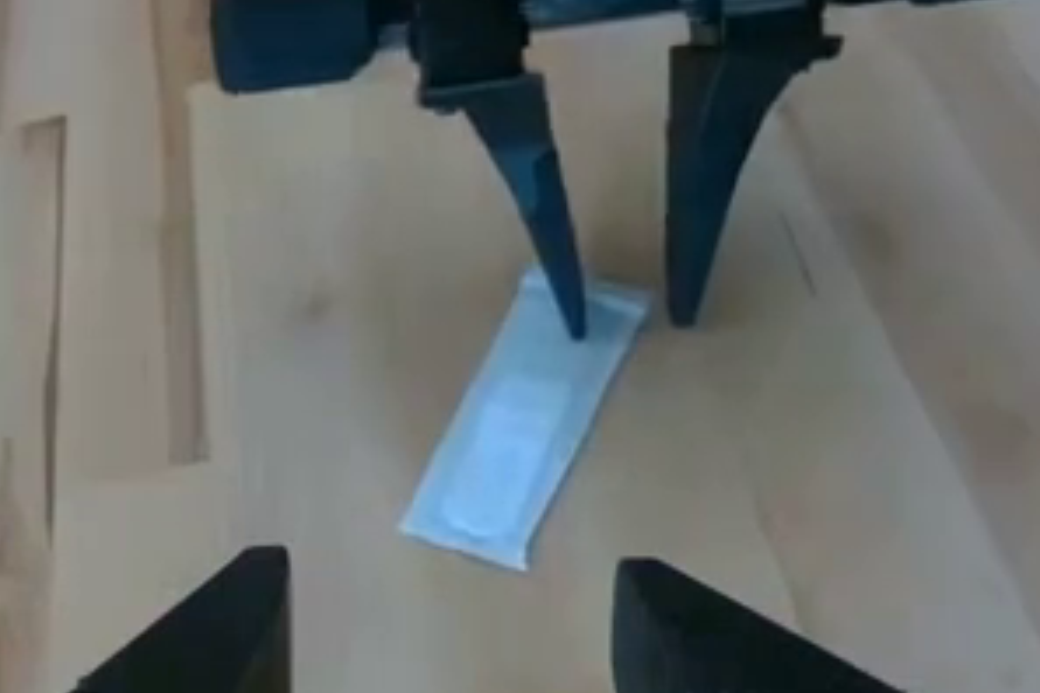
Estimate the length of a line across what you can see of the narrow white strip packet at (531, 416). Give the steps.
True size ~ 3.2 cm
Edges: (471, 388), (582, 440)
Apparent size = sqrt((582 - 471)**2 + (440 - 388)**2) = 123 px
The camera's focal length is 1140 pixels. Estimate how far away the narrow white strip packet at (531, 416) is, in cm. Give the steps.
Depth = focal length * true size / apparent size = 1140 * 3.2 / 123 = 29.7 cm
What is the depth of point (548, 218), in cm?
28.0
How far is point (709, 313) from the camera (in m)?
0.30
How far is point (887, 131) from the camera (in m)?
0.32
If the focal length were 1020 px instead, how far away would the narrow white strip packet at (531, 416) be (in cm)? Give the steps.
Depth = focal length * true size / apparent size = 1020 * 3.2 / 123 = 26.5 cm
